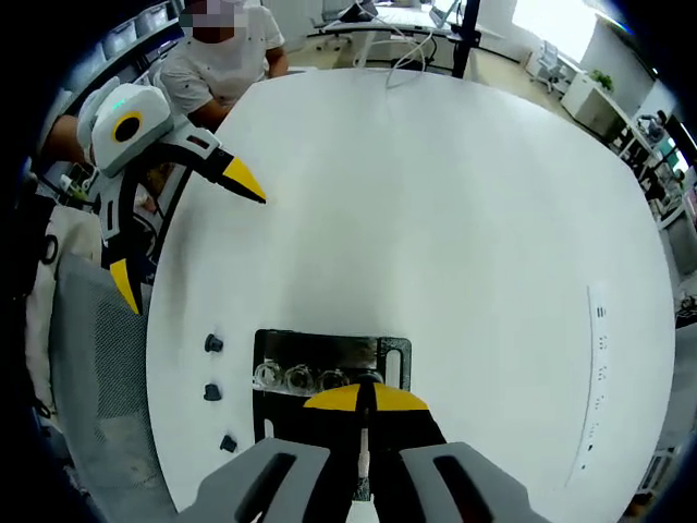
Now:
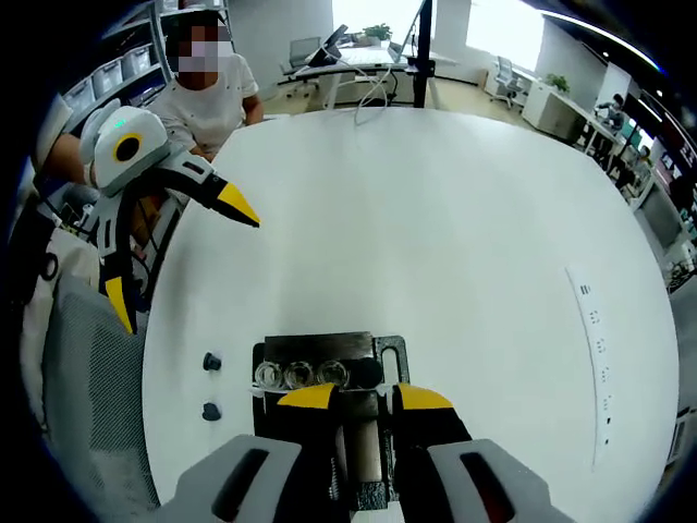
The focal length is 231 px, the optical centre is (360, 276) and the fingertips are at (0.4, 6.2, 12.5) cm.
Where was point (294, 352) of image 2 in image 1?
[295, 354]
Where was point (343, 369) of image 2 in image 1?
[344, 377]
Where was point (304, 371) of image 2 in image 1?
[304, 376]
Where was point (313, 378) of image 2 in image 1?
[312, 385]
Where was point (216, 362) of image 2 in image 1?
[218, 344]
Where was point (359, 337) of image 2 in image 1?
[364, 345]
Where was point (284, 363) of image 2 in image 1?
[285, 364]
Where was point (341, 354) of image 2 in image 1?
[343, 362]
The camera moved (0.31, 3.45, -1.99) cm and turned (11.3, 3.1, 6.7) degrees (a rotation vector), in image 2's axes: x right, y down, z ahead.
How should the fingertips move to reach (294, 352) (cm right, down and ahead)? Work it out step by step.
Same point in image 1: (295, 354)
Lens distortion: small
With the camera's turn undone = (295, 354) rotated by (-11.3, -3.1, -6.7) degrees = (288, 420)
Disparity in y = 420 - 352 = 68 px
Pixels from centre = 420 - 276 = 144 px
Depth = (focal length * move down - pixels from centre * move ahead) / disparity = (231 * 3.45 - 144 * (-1.99)) / 68 = (796.95 - (-286.56)) / 68 = 1083.51 / 68 = 15.9 cm
Right of the camera ~ -4.8 cm
Down from the camera ~ 5.6 cm
From the fingertips = (right, down, depth) - fingertips = (-4.8, 5.6, 15.9) - (0.4, 6.2, 12.5) = (-5.2, -0.6, 3.4) cm
Between the fingers? no
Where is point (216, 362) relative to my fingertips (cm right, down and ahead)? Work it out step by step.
Same point in image 1: (218, 344)
Lens distortion: large, but it mostly cancels out here
With the camera's turn undone = (218, 344) rotated by (-11.3, -3.1, -6.7) degrees = (199, 421)
Disparity in y = 421 - 362 = 59 px
Pixels from centre = 421 - 276 = 145 px
Depth = (focal length * move down - pixels from centre * move ahead) / disparity = (231 * 3.45 - 145 * (-1.99)) / 59 = (796.95 - (-288.55)) / 59 = 1085.5 / 59 = 18.4 cm
Right of the camera ~ -14.1 cm
Down from the camera ~ 8.5 cm
From the fingertips = (right, down, depth) - fingertips = (-14.1, 8.5, 18.4) - (0.4, 6.2, 12.5) = (-14.5, 2.3, 5.9) cm
Between the fingers? no
